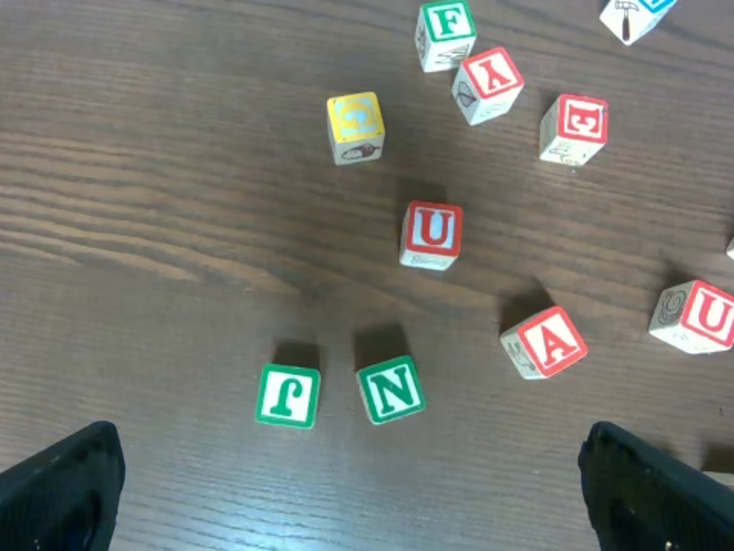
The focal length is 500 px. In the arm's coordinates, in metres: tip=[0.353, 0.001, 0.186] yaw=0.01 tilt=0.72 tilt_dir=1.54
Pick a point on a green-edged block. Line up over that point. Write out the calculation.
Green-edged block: at (393, 397)
Where the gripper would land: (330, 425)
Gap right in the image ~ 0.032 m
Gap up in the image ~ 0.016 m
Image right, in the arm's axes = (cos(yaw), sin(yaw)) = (cos(0.01), sin(0.01)) = (1.000, 0.010)
Image up, in the arm's axes = (-sin(yaw), cos(yaw)) = (-0.010, 1.000)
Move = gap right * image right + gap up * image up = 0.032 * (1.000, 0.010) + 0.016 * (-0.010, 1.000) = (0.032, 0.016) m
Goal = tip + move = (0.353, 0.001) + (0.032, 0.016) = (0.385, 0.017) m
Length of the move = sqrt(0.032**2 + 0.016**2) = 0.036 m
Lined up before moving (within 0.02 m)? 0.036 >= 0.02, so no
